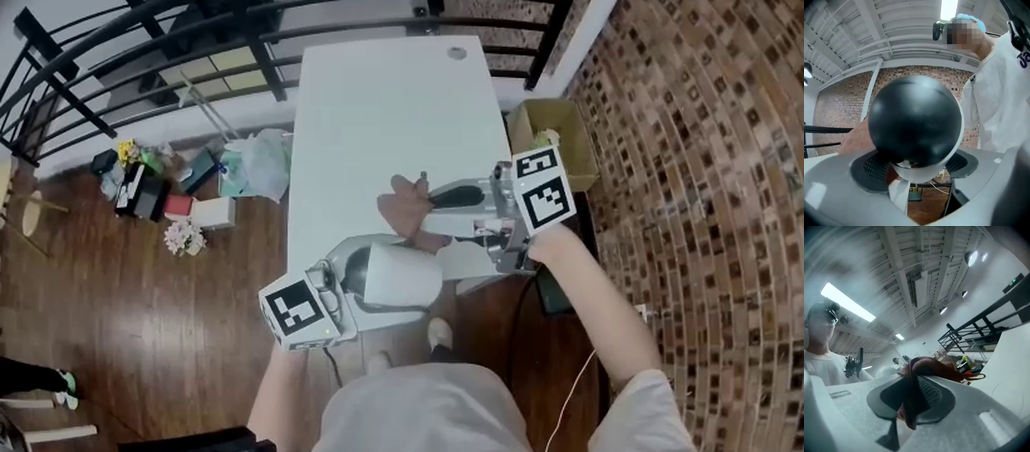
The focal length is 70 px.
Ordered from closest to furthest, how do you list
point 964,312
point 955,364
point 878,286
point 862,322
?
point 878,286, point 862,322, point 955,364, point 964,312

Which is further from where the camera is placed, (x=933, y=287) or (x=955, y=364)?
(x=933, y=287)

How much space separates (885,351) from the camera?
467.5 cm

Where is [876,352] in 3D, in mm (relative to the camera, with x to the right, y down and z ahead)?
(-2920, 1013, 4298)

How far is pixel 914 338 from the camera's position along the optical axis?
4814 millimetres

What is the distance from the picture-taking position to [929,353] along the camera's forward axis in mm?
4619

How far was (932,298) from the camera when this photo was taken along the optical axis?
361.7 centimetres

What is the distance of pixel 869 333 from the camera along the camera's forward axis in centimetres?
210.8

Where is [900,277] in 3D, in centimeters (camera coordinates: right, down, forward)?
(-38.3, -146.9, 123.8)

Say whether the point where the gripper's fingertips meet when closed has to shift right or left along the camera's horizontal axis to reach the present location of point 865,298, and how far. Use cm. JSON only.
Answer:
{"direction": "left", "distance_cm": 130.5}

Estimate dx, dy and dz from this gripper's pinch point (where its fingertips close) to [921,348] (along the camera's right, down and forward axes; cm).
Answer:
(37.8, 65.1, 459.0)

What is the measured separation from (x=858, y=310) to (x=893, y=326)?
2506 millimetres

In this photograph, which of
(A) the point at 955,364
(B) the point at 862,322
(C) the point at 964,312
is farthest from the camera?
(C) the point at 964,312

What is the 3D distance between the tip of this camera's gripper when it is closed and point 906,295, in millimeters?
2263

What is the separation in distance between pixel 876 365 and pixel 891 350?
1784 millimetres

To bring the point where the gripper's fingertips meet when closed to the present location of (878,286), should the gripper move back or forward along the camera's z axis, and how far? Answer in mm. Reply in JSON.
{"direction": "forward", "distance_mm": 1182}

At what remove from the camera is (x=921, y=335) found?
481.1 centimetres

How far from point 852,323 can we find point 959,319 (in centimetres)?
595.6

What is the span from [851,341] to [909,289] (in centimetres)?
297.5

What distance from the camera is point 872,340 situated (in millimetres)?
2974

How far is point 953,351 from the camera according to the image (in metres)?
2.840

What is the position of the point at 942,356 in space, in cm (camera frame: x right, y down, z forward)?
(118.2, 82.4, 295.7)

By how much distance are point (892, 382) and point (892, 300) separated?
2.497m

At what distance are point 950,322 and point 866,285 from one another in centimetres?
512.3

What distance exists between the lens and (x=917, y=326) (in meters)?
4.904

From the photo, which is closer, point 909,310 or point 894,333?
point 909,310

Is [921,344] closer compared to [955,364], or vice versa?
[955,364]
